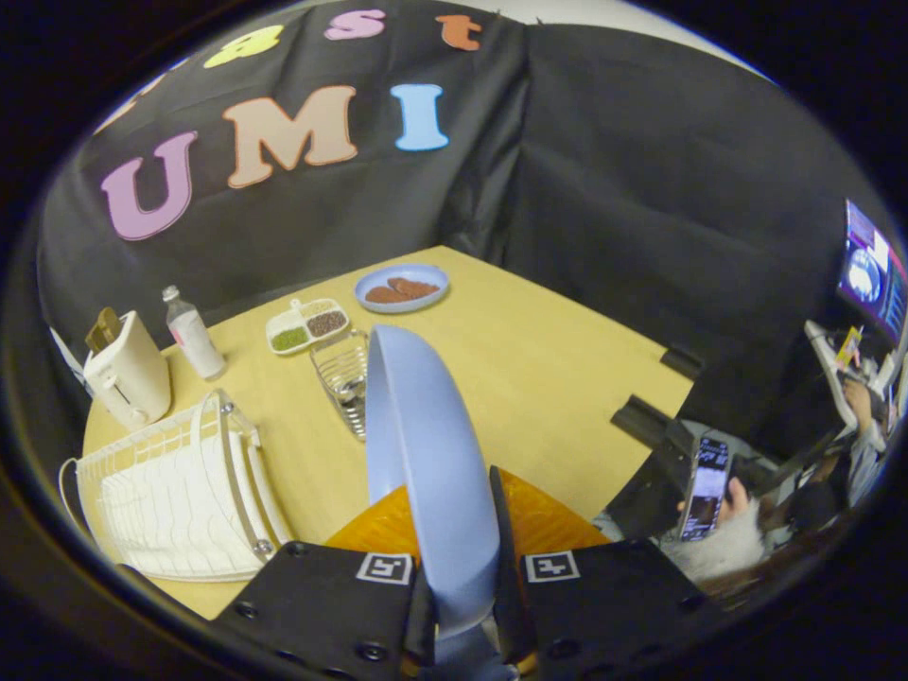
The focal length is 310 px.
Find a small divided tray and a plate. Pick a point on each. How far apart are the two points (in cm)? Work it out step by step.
Small divided tray: pixel (292, 327), depth ≈ 53.7 cm
Plate: pixel (418, 272), depth ≈ 70.9 cm
Offset across the image ≈ 27.7 cm
Depth offset = 70.9 - 53.7 = 17.2 cm
Total distance = sqrt(offset across the image^2 + depth offset^2) = sqrt(27.7^2 + 17.2^2) = 32.6 cm
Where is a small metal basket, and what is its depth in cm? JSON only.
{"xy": [338, 356], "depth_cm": 48.9}
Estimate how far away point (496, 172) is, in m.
0.97
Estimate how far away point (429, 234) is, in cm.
95.1
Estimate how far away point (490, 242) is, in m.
1.13
